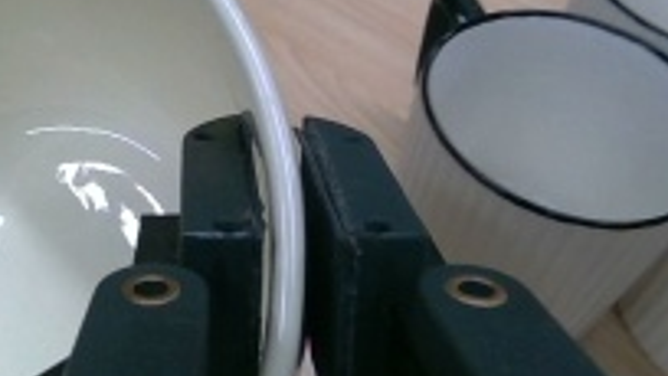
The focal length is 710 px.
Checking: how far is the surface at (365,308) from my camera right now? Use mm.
75
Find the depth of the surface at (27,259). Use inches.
5.3
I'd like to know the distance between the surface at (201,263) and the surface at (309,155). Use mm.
25
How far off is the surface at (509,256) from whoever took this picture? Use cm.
22.2
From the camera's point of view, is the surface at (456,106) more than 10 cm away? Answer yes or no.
Yes.
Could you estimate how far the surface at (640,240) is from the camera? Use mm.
209
